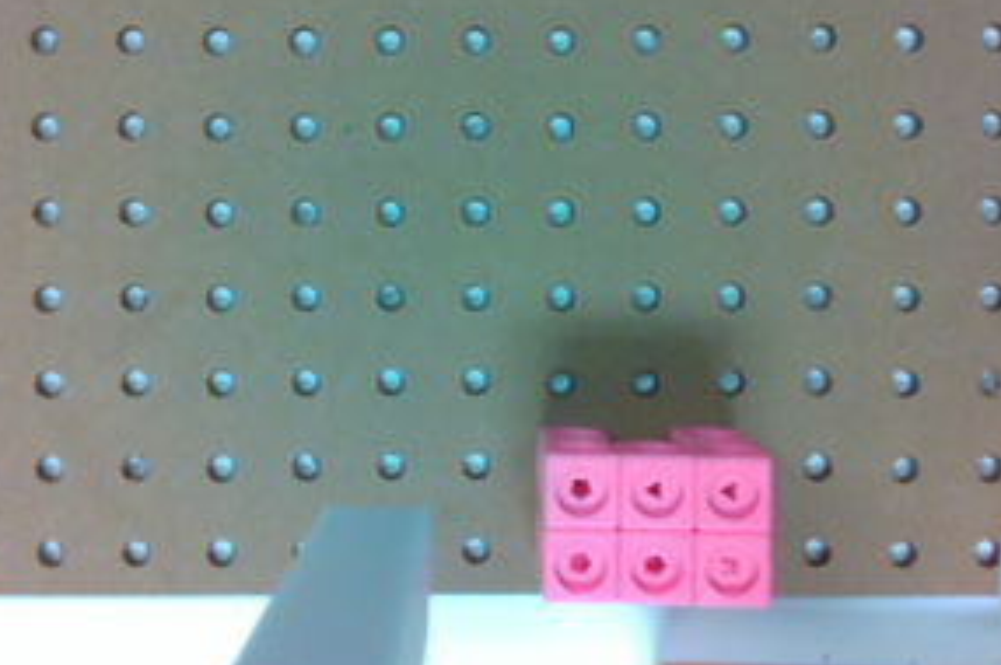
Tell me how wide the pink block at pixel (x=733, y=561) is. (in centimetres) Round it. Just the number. 2
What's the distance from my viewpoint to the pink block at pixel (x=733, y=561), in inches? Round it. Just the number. 11
